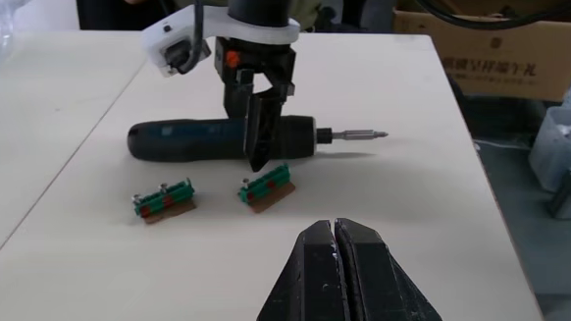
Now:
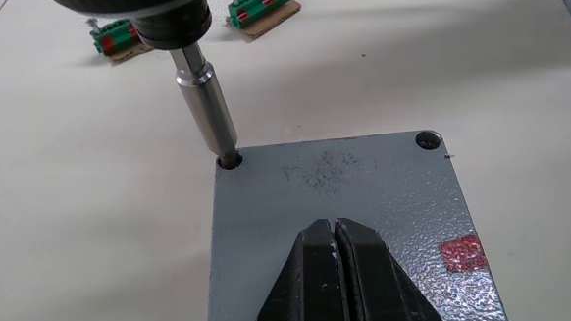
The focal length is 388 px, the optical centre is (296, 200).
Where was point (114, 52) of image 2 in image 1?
[149, 216]
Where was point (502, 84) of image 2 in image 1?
[444, 270]
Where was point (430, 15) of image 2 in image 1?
[394, 203]
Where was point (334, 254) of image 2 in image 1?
on the gripper
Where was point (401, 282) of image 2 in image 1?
on the gripper
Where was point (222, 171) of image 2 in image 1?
out of view
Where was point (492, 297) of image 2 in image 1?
out of view
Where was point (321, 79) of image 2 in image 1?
hidden
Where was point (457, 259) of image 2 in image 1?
out of view
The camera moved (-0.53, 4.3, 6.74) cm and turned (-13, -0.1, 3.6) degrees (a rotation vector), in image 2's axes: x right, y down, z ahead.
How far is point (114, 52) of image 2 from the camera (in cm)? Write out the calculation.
In image 1: (149, 216)
Lens distortion: small
Corrected for the turn = (149, 216) rotated by (13, 0.1, -3.6) degrees = (146, 137)
Shift in y = 137 - 52 = 85 px
Pixels from centre = 137 - 200 = -63 px
Depth = (focal length · move down - pixels from centre · move ahead) / shift = (388 · 4.3 - (-63) · 6.74) / 85 = (1668.4 - (-424.62)) / 85 = 2093.02 / 85 = 24.6 cm
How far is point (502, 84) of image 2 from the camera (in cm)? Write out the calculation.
In image 1: (444, 270)
Lens distortion: small
Corrected for the turn = (444, 270) rotated by (13, 0.1, -3.6) degrees = (444, 172)
Shift in y = 172 - 84 = 88 px
Pixels from centre = 172 - 200 = -28 px
Depth = (focal length · move down - pixels from centre · move ahead) / shift = (388 · 4.3 - (-28) · 6.74) / 88 = (1668.4 - (-188.72)) / 88 = 1857.12 / 88 = 21.1 cm
